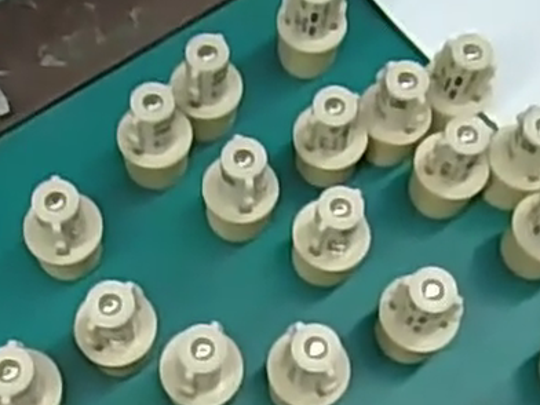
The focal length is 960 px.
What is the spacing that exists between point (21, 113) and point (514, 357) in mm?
185

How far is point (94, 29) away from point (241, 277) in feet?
0.359

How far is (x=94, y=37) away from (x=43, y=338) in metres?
0.115

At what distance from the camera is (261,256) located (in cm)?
32.0

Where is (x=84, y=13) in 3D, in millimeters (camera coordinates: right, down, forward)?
(-69, -71, 354)

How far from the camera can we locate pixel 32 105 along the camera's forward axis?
13.14 inches

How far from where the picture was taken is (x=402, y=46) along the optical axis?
358 mm

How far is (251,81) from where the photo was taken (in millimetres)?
348

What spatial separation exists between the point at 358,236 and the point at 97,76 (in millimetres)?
114

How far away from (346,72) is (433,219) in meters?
0.063

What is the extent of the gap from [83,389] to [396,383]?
98 millimetres

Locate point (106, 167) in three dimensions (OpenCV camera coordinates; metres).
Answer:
(-0.056, -0.012, 0.326)

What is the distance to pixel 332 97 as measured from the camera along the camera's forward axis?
300 mm

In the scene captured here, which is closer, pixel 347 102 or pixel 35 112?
pixel 347 102

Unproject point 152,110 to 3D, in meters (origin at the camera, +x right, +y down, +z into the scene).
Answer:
(-0.036, -0.028, 0.295)

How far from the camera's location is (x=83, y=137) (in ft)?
1.087

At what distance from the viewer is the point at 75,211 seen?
0.279 metres

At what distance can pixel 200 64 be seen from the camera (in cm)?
30.4

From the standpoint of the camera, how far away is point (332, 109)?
0.983 feet
